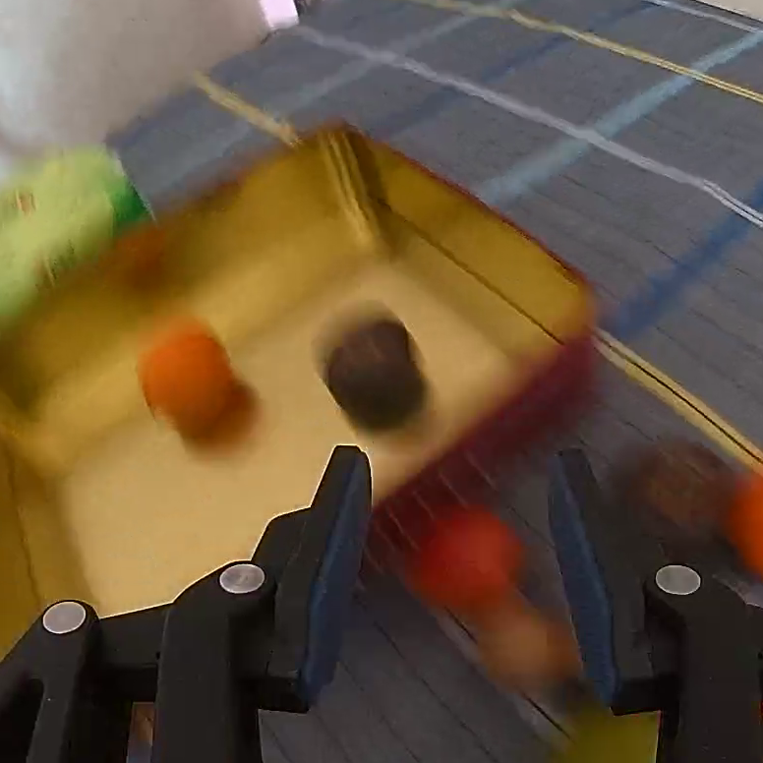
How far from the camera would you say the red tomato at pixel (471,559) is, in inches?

6.2 inches

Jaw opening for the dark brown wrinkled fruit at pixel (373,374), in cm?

3.4 centimetres

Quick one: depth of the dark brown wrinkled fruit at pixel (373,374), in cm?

21.1 centimetres

